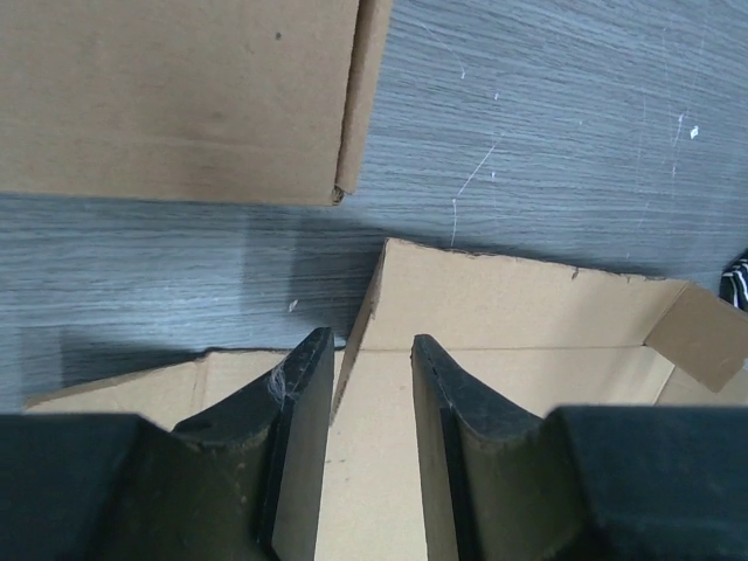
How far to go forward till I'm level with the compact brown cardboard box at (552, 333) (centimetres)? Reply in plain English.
Roughly 7.4 cm ahead of the tips.
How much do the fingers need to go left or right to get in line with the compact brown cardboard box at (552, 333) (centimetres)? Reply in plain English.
Just about 11.2 cm right.
